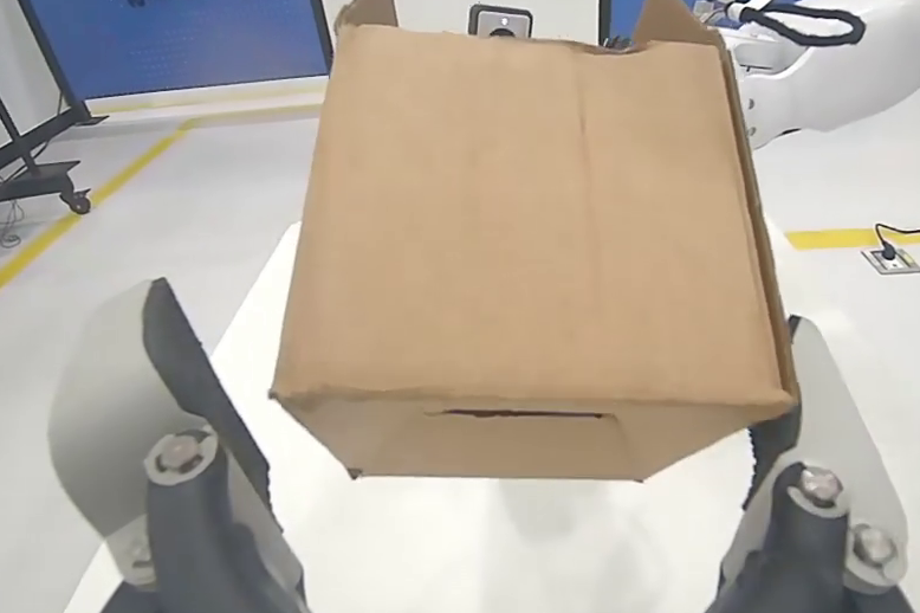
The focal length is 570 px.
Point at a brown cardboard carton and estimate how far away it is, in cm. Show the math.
Location: (533, 281)
Edges: (304, 216), (766, 240)
Apparent span = sqrt((766 - 304)^2 + (240 - 216)^2) = 463 px
Actual span: about 7.7 cm
Distance from the camera = focal length * actual span / apparent span = 570 * 7.7 / 463 = 9.5 cm
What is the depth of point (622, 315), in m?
0.089
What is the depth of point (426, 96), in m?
0.099
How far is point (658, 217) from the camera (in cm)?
9.4
